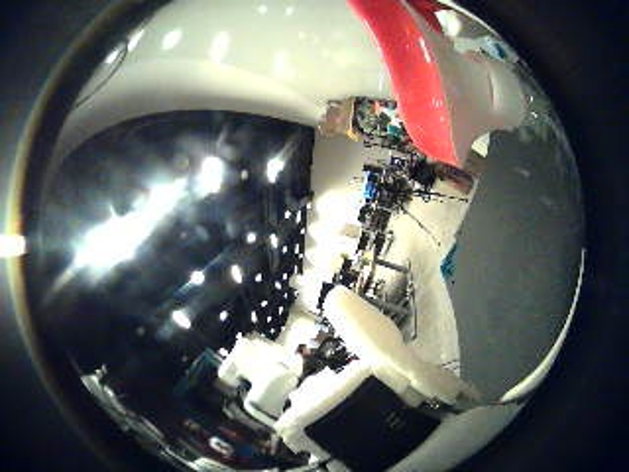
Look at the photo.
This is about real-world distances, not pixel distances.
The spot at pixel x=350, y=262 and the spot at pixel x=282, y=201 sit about 3.15 m from each other.
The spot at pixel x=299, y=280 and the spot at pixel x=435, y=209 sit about 6.06 m from each other.
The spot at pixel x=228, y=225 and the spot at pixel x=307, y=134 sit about 3.75 m from each other.
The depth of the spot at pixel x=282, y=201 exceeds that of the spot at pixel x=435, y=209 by 2.66 m.
